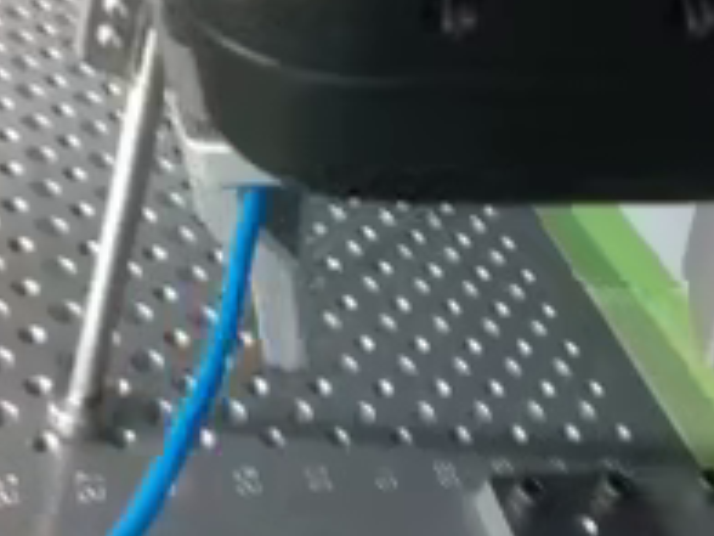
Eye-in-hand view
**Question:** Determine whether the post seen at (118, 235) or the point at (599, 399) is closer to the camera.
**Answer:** post seen at (118, 235)

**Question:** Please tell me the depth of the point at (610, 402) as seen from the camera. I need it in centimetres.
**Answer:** 36.7

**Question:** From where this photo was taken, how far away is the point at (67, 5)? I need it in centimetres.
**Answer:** 47.4

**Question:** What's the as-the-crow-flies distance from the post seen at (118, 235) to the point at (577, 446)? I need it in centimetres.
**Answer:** 16.3

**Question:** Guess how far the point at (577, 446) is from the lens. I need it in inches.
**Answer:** 13.5

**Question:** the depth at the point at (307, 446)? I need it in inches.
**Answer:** 12.2

